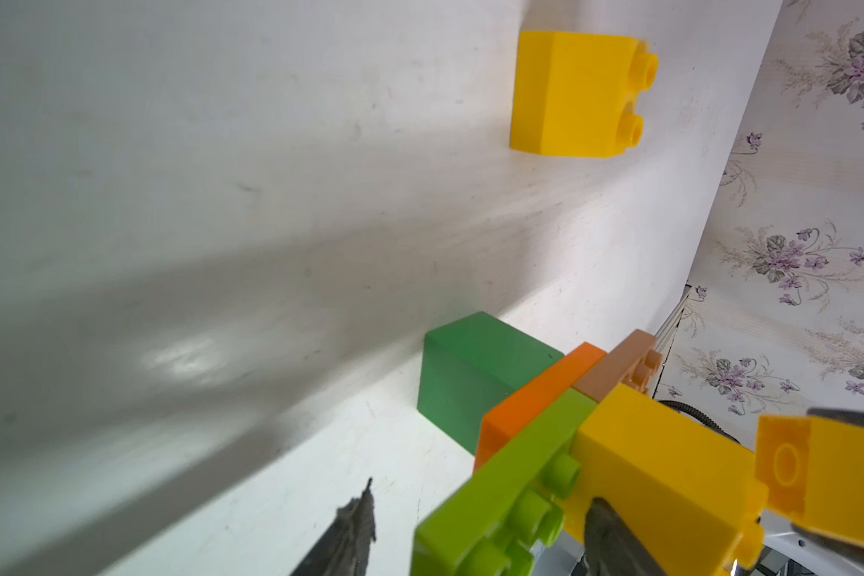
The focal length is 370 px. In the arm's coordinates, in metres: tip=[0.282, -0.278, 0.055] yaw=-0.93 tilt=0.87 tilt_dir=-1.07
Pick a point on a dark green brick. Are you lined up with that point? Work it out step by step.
Dark green brick: at (473, 370)
Spot straight below the gripper: (368, 419)
Gap right in the image ≈ 0.028 m
Gap up in the image ≈ 0.011 m
Image right, in the arm's axes = (cos(yaw), sin(yaw)) = (cos(-0.93), sin(-0.93)) = (0.598, -0.802)
Image up, in the arm's axes = (-sin(yaw), cos(yaw)) = (0.802, 0.598)
Move = gap right * image right + gap up * image up = 0.028 * (0.598, -0.802) + 0.011 * (0.802, 0.598) = (0.026, -0.016) m
New position = tip + move = (0.282, -0.278) + (0.026, -0.016) = (0.308, -0.294) m
Distance to move = sqrt(0.026^2 + (-0.016)^2) = 0.031 m
Lined up (within 0.02 m)? 0.031 >= 0.02, so no
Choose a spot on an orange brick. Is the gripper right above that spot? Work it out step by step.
Orange brick: at (535, 405)
Spot straight below the gripper: (368, 419)
Gap right in the image ≈ 0.028 m
Gap up in the image ≈ 0.013 m
Image right, in the arm's axes = (cos(yaw), sin(yaw)) = (cos(-0.93), sin(-0.93)) = (0.598, -0.802)
Image up, in the arm's axes = (-sin(yaw), cos(yaw)) = (0.802, 0.598)
Move = gap right * image right + gap up * image up = 0.028 * (0.598, -0.802) + 0.013 * (0.802, 0.598) = (0.027, -0.015) m
New position = tip + move = (0.282, -0.278) + (0.027, -0.015) = (0.309, -0.293) m
Distance to move = sqrt(0.027^2 + (-0.015)^2) = 0.031 m
Lined up (within 0.02 m)? 0.031 >= 0.02, so no
